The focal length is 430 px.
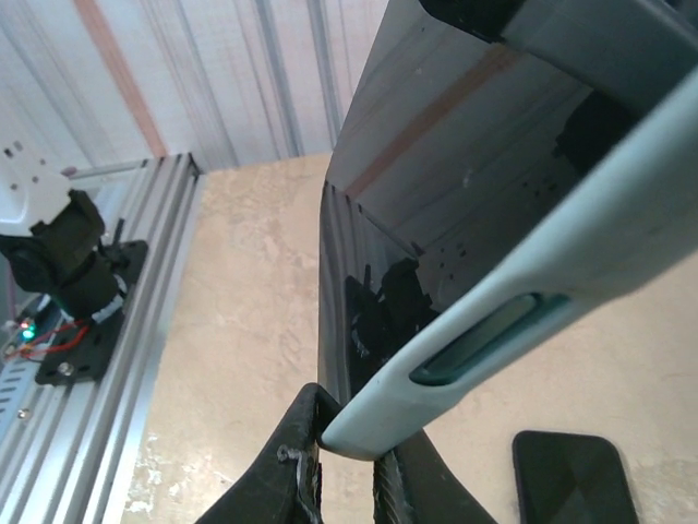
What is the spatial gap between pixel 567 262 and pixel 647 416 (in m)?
0.376

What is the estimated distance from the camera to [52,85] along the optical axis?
62.8cm

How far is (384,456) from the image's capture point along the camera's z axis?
0.075m

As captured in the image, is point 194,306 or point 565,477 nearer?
point 565,477

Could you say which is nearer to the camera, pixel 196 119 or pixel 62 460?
pixel 62 460

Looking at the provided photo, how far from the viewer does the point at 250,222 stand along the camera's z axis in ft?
1.872

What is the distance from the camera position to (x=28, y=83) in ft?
2.043

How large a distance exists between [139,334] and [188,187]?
28.2 cm

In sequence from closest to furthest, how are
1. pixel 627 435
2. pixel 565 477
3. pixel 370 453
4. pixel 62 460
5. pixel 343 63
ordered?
pixel 370 453, pixel 565 477, pixel 627 435, pixel 62 460, pixel 343 63

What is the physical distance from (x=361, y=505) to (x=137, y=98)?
0.635 metres

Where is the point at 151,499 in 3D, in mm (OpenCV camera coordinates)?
(-157, 193, 342)

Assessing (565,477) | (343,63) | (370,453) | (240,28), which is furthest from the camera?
(343,63)

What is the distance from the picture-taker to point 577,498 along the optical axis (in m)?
0.298

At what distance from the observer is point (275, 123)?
0.694 metres

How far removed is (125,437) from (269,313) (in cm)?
17.2

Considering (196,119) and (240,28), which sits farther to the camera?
(196,119)

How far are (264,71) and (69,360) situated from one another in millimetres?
461

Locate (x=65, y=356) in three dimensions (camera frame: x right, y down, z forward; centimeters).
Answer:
(-29.2, 10.1, 44.3)

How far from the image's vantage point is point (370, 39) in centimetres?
61.1

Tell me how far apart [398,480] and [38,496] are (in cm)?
42.8

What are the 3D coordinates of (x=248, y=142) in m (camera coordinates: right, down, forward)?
(-0.164, -0.195, 0.715)

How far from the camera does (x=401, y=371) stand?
63 millimetres

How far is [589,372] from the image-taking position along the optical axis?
366 mm
